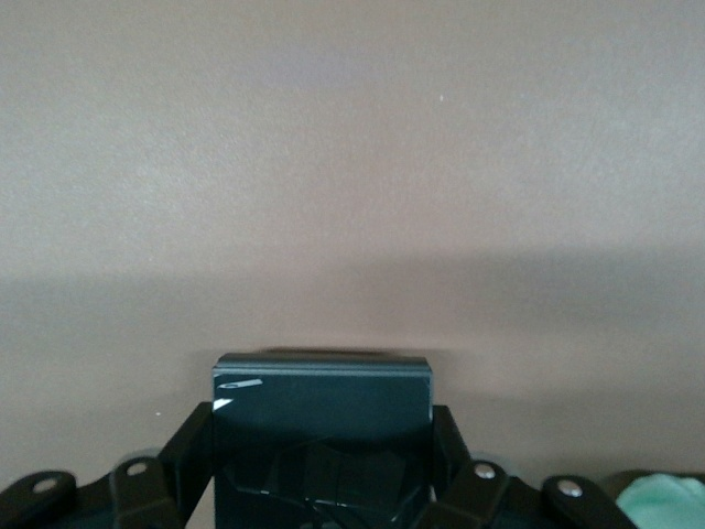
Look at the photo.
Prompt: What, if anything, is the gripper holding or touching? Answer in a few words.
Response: A dark, glossy, box-like object

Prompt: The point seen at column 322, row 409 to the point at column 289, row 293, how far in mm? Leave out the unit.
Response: 47

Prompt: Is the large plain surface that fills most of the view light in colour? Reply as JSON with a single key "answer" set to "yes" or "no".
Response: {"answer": "yes"}

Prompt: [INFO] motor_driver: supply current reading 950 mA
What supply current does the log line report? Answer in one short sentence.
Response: The log line reports a supply current of 950 mA.

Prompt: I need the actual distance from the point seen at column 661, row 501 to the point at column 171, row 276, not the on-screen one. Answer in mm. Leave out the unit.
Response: 203

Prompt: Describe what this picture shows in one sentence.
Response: A dark, glossy, box-like object sits between the black jaws of a gripper against a plain greyish-beige surface, with a bit of pale green material at the lower right.

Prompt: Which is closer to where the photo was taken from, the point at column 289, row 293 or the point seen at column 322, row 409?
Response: point seen at column 322, row 409

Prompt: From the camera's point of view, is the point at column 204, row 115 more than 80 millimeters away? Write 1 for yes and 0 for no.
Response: 1

